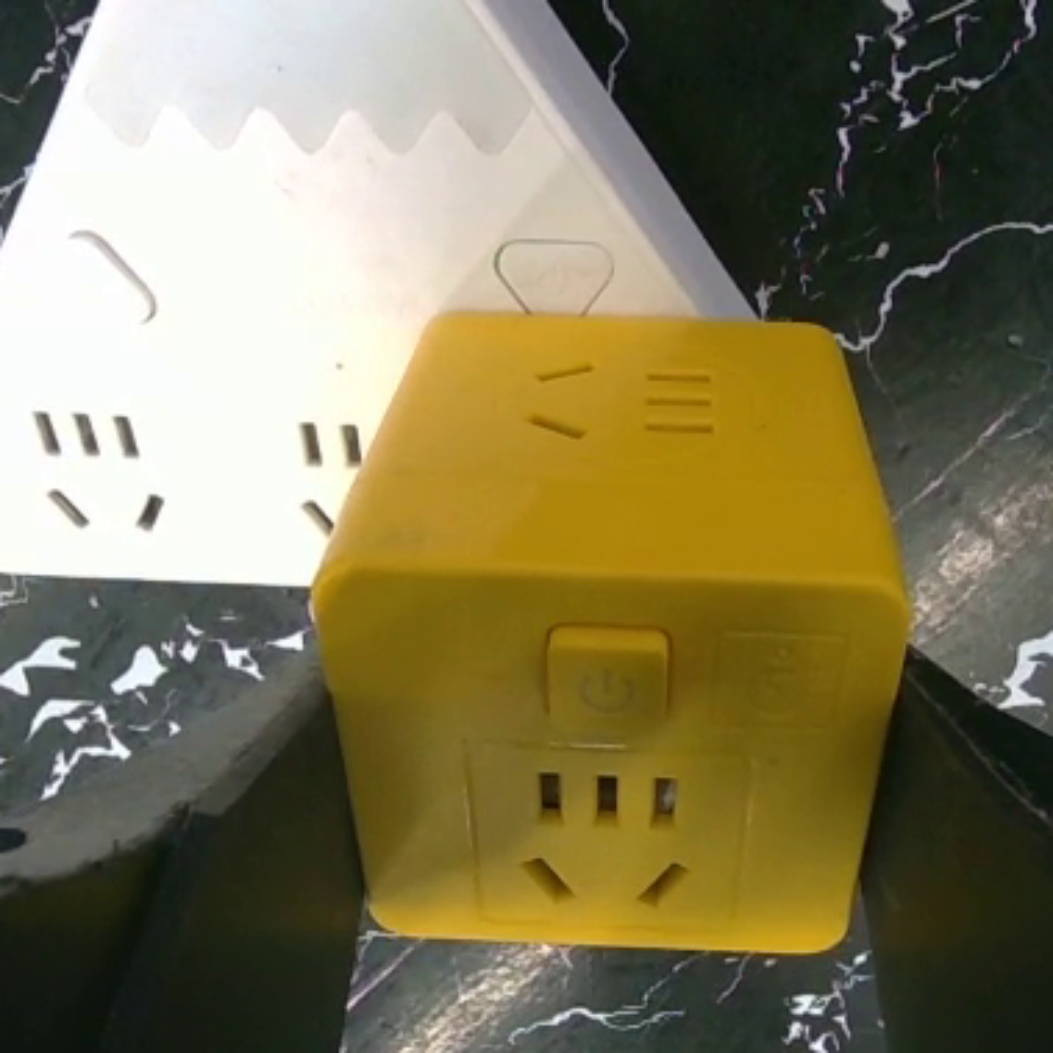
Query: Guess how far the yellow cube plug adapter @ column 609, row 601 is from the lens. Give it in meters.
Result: Estimated at 0.10 m.
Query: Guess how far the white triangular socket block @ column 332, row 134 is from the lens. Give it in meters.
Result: Estimated at 0.14 m.
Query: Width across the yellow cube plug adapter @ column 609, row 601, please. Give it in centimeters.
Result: About 6 cm.
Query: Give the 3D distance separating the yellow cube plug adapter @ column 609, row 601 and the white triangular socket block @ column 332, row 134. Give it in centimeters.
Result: About 7 cm.
